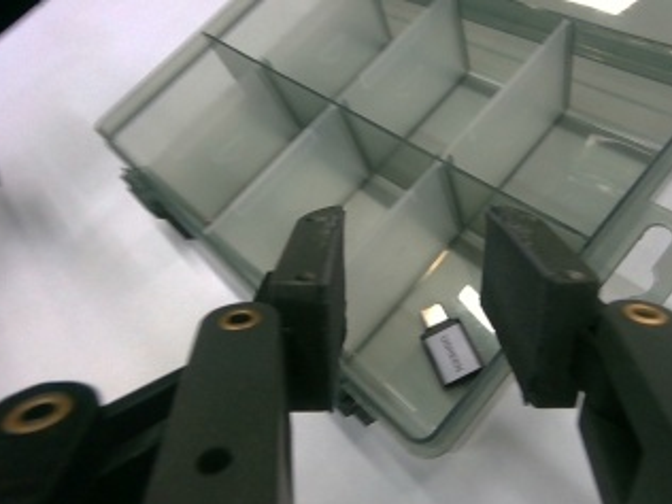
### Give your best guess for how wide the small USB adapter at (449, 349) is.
My estimate is 1.3 centimeters.

